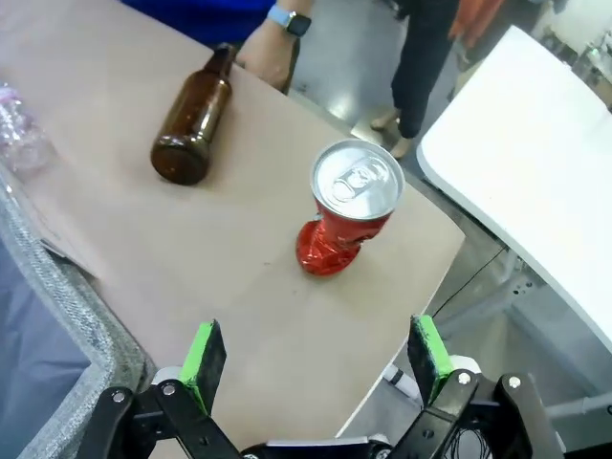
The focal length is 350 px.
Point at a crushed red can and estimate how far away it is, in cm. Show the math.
Position in the image: (356, 179)
Edge pixels: (316, 201), (387, 219)
Span in pixels = √((387 - 316)² + (219 - 201)²) = 73 px
Real span ≈ 4.0 cm
Distance = focal length × real span / span in pixels = 350 × 4.0 / 73 = 19.2 cm
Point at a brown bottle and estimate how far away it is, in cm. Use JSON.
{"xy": [182, 147], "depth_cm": 26.3}
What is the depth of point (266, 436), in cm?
21.4
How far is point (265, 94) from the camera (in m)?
0.39
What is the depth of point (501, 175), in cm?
44.1
